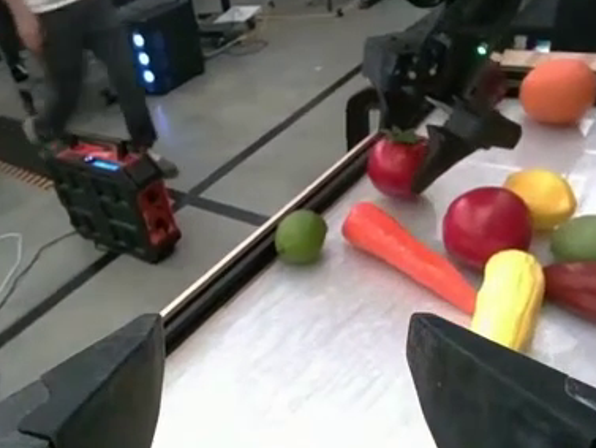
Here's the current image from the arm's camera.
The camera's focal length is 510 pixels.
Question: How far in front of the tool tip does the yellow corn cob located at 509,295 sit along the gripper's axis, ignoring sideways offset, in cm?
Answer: 23.1 cm

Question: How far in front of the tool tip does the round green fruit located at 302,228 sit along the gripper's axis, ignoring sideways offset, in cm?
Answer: 35.2 cm

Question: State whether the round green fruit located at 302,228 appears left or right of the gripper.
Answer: right

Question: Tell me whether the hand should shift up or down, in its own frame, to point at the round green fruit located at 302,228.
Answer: down

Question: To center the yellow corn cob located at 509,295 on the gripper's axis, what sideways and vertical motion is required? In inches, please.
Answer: right 7.1 in and down 3.8 in

